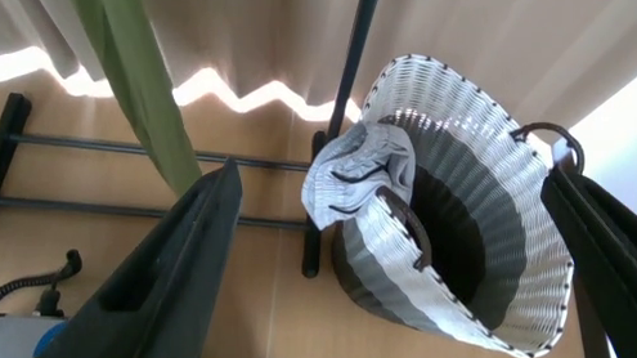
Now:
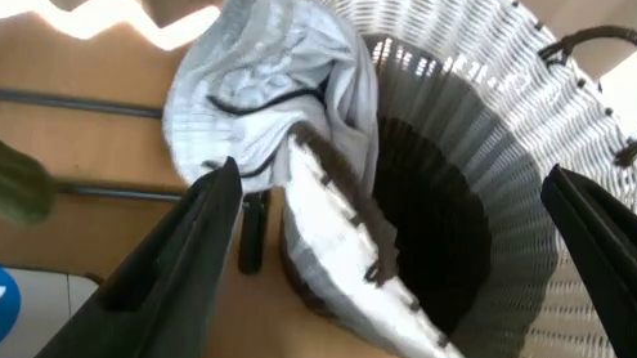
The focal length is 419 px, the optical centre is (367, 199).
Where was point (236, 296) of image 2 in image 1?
[302, 294]
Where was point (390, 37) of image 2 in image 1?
[414, 113]
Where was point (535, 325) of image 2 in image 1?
[512, 303]
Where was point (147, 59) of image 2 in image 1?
[233, 122]
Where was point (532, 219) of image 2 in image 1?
[511, 236]
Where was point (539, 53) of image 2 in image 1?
[510, 133]
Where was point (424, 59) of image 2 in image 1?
[437, 126]
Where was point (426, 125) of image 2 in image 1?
[438, 170]
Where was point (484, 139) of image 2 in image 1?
[478, 182]
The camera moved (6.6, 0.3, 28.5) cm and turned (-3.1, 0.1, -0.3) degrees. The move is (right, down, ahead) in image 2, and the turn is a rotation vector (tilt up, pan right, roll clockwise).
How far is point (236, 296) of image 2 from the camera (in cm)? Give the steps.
In image 1: (302, 294)
Lens distortion: small
With the camera's turn undone = (302, 294) rotated by (3.1, -0.1, 0.3) degrees = (302, 270)
Shift in x = 302 - 236 = 66 px
Pixels from centre = 302 - 367 = -65 px
Depth = (focal length × move right - pixels from centre × move ahead) / shift = (419 × 6.6 - (-65) × 28.5) / 66 = (2765.4 - (-1852.5)) / 66 = 4617.9 / 66 = 70.0 cm
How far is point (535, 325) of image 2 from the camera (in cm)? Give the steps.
In image 1: (512, 303)
Lens distortion: small
With the camera's turn undone = (512, 303) rotated by (3.1, -0.1, 0.3) degrees = (509, 280)
Shift in y = 280 - 325 = -45 px
Pixels from centre = 280 - 199 = 81 px
Depth = (focal length × move down - pixels from centre × move ahead) / shift = (419 × 0.3 - 81 × 28.5) / (-45) = (125.7 - 2308.5) / (-45) = -2182.8 / (-45) = 48.5 cm
